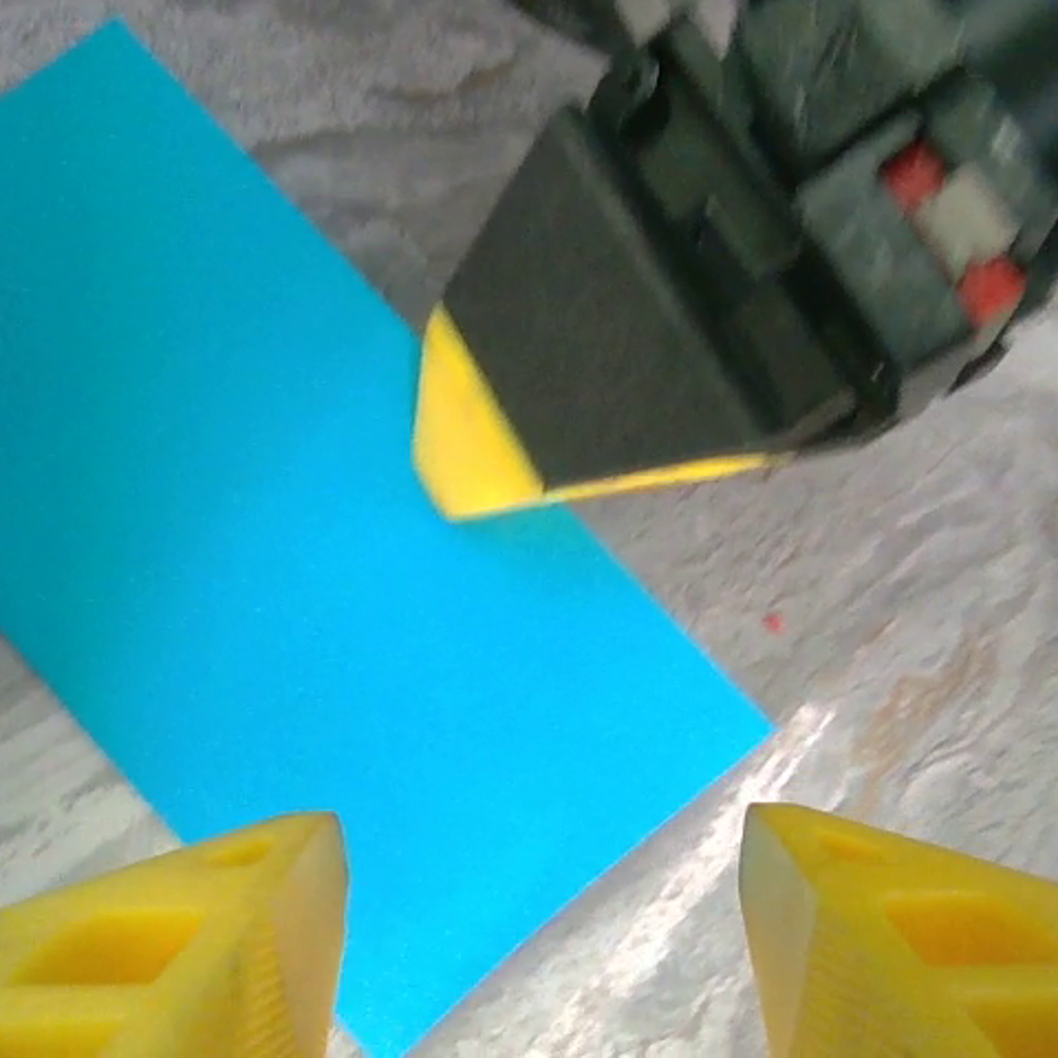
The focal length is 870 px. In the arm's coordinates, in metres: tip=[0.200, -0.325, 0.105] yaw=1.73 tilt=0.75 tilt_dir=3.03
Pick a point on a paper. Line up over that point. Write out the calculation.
Paper: pixel (254, 532)
Spot straight below the gripper: (439, 818)
Gap right in the picture ≈ -0.039 m
Gap up in the picture ≈ 0.055 m
Picture right, in the arm's axes = (cos(yaw), sin(yaw)) = (cos(1.73), sin(1.73)) = (-0.159, 0.987)
Picture up, in the arm's axes = (-sin(yaw), cos(yaw)) = (-0.987, -0.159)
Move = gap right × picture right + gap up × picture up = -0.039 × (-0.159, 0.987) + 0.055 × (-0.987, -0.159) = (-0.048, -0.047) m
Goal = tip + move = (0.200, -0.325) + (-0.048, -0.047) = (0.152, -0.372) m
Length of the move = √((-0.048)² + (-0.047)²) = 0.067 m
Lined up before moving (within 0.02 m)? 0.067 ≥ 0.02, so no
